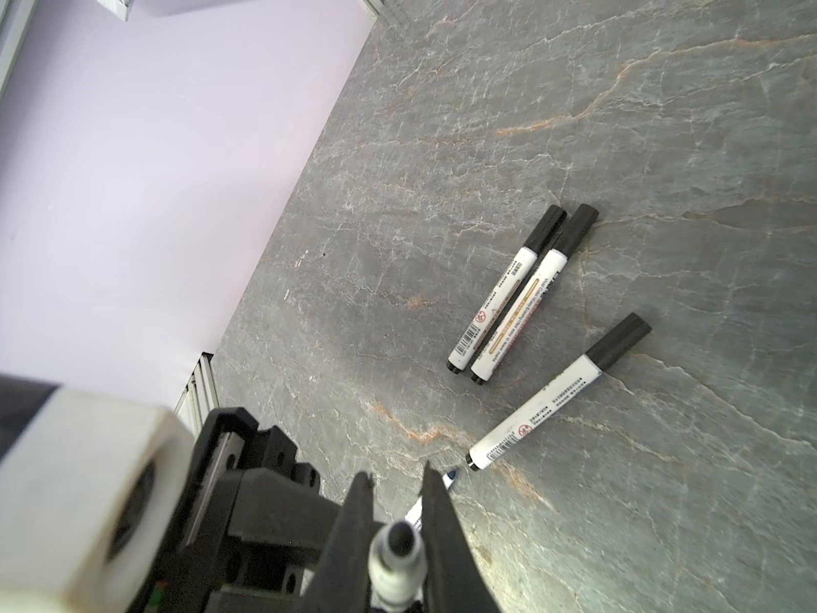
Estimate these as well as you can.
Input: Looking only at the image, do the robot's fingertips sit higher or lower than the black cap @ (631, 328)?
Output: lower
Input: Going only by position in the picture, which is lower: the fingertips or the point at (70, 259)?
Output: the fingertips
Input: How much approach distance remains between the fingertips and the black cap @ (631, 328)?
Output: 10.0 cm
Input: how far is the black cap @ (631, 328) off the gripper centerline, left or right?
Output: 13.4 cm right
